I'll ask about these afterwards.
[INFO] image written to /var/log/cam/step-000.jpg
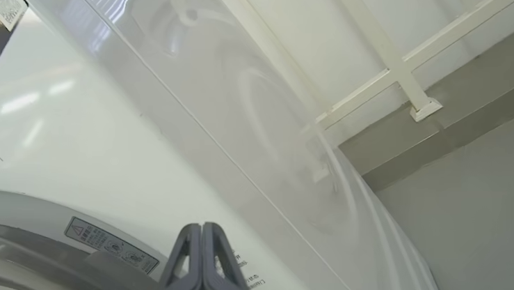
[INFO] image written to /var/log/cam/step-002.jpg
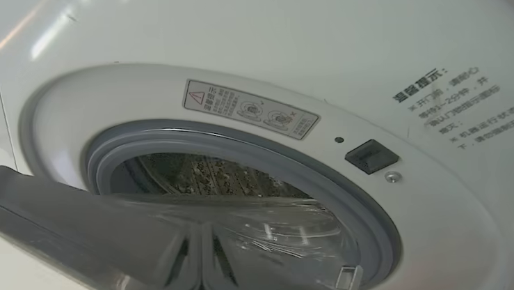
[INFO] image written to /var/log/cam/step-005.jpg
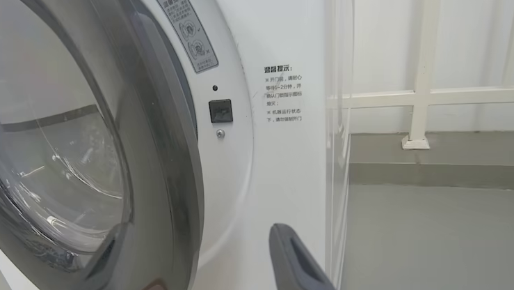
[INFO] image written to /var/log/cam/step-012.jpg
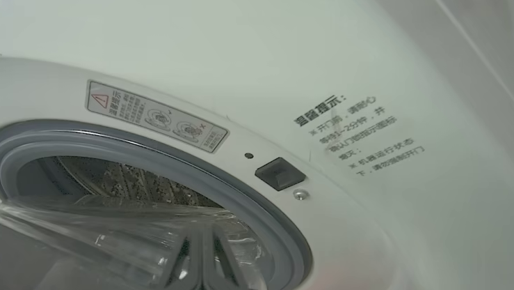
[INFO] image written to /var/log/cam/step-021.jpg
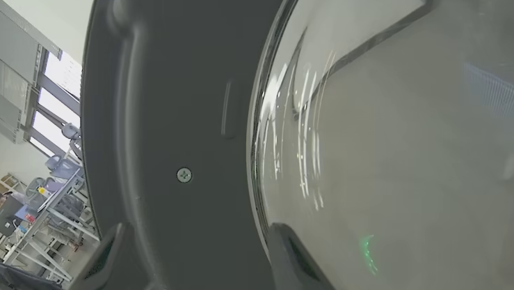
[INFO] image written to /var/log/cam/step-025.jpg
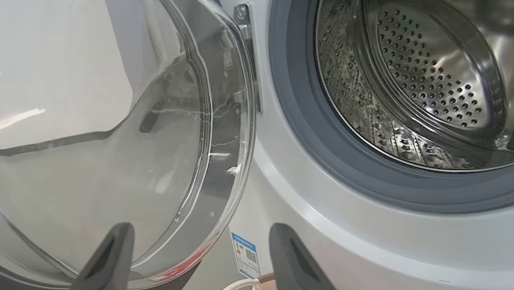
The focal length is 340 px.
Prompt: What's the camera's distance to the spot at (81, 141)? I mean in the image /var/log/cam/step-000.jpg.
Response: approximately 18.5 cm

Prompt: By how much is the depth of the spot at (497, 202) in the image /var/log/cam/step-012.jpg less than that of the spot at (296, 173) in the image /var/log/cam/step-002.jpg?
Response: 7.9 cm

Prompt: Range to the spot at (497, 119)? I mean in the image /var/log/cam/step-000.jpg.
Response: approximately 90.2 cm

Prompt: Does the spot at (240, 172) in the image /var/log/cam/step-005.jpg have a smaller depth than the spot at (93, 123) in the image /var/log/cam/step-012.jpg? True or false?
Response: false

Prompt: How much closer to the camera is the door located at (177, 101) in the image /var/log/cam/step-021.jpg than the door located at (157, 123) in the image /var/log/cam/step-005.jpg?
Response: 3.8 cm

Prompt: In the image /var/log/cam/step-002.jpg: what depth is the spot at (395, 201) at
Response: approximately 23.1 cm

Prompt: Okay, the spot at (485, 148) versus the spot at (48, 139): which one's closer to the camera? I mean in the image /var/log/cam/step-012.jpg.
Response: the spot at (485, 148)

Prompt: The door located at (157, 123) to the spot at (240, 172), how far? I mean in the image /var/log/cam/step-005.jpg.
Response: approximately 15.3 cm

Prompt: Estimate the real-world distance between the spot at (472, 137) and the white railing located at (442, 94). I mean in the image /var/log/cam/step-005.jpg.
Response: approximately 21.0 cm

